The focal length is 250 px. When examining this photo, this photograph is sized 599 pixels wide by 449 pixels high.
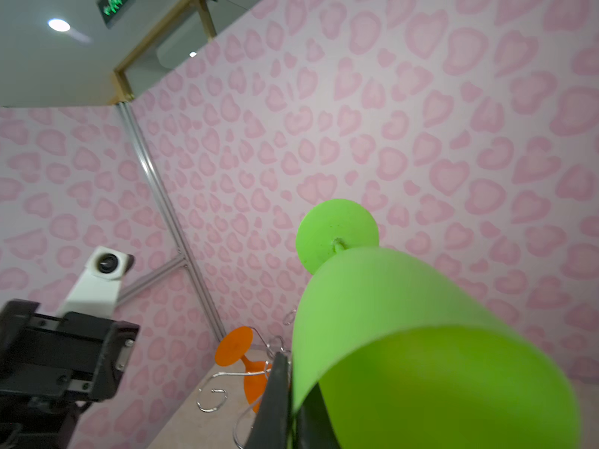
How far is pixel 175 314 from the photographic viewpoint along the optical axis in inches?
36.46

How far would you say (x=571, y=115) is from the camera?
44.7 cm

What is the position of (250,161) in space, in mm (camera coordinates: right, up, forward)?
(-150, 177, 753)

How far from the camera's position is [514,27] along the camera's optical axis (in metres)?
0.44

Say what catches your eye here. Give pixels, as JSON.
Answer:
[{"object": "green lit sign", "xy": [113, 6]}]

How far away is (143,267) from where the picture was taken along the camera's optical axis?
85.4 centimetres

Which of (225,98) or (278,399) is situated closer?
(278,399)

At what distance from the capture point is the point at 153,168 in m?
0.90

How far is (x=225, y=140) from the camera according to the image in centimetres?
76.4

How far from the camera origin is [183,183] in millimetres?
890

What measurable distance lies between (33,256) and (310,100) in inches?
31.78

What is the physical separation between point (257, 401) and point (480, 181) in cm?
59.2

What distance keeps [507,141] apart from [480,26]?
0.20m

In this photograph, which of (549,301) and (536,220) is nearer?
(536,220)

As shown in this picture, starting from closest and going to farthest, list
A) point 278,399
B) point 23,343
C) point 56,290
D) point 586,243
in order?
1. point 278,399
2. point 23,343
3. point 586,243
4. point 56,290

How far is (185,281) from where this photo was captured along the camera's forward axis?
0.98m

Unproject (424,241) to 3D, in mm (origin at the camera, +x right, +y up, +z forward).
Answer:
(299, -38, 616)

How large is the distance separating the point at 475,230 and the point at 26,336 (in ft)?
2.39
